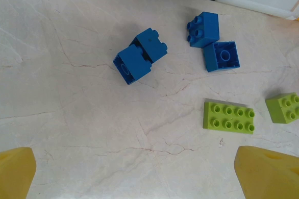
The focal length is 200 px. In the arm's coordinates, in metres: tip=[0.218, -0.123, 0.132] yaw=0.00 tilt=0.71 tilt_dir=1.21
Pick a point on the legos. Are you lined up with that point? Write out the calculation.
Legos: pixel (140, 56)
Where the gripper would land if lowered vertically: (100, 138)
Error right in the image ≈ 0.032 m
Error up in the image ≈ 0.079 m
Image right, in the arm's axes = (cos(yaw), sin(yaw)) = (cos(0.00), sin(0.00)) = (1.000, 0.000)
Image up, in the arm's axes = (-sin(yaw), cos(yaw)) = (0.000, 1.000)
Move = error right · image right + error up · image up = 0.032 · (1.000, 0.000) + 0.079 · (0.000, 1.000) = (0.032, 0.079) m
Goal = tip + move = (0.218, -0.123) + (0.032, 0.079) = (0.250, -0.044) m
Length of the move = √(0.032² + 0.079²) = 0.085 m
Lined up (within 0.02 m)? 0.085 ≥ 0.02, so no
